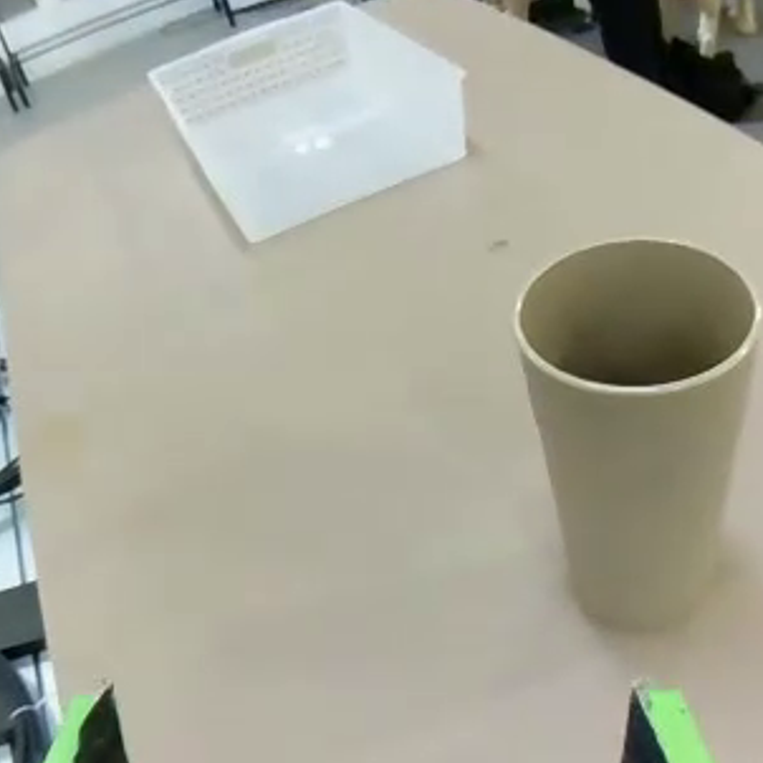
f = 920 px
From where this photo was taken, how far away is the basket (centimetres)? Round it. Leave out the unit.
86

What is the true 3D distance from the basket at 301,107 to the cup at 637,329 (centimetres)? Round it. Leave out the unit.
61

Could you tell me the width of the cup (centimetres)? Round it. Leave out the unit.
7

